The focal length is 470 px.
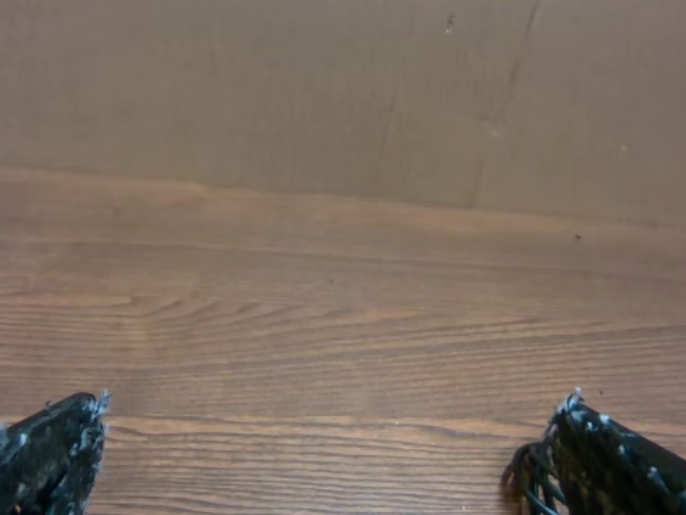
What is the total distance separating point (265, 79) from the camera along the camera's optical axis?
0.541m

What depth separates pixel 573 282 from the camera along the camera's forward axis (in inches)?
20.39

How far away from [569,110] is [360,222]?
31.5 centimetres

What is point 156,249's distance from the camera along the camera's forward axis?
44.6cm

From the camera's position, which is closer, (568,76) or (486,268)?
(486,268)

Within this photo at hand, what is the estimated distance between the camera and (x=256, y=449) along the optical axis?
0.906 feet

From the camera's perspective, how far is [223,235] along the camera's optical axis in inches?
19.22

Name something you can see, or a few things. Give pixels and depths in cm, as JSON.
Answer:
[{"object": "wall", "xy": [303, 86], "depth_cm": 55.1}]

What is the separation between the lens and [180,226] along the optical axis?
1.615 ft

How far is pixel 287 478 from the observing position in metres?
0.263

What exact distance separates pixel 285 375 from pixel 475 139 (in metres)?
0.427

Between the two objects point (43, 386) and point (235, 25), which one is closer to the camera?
point (43, 386)

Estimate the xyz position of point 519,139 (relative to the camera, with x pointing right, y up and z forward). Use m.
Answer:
(0.234, 0.157, 0.621)

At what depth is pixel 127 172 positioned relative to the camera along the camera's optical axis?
576 mm

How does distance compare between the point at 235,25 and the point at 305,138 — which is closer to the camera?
the point at 235,25

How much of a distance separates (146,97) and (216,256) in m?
0.229

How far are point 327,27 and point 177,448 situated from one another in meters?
0.456

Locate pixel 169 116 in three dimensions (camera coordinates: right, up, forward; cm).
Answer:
(-20.7, 16.8, 54.9)
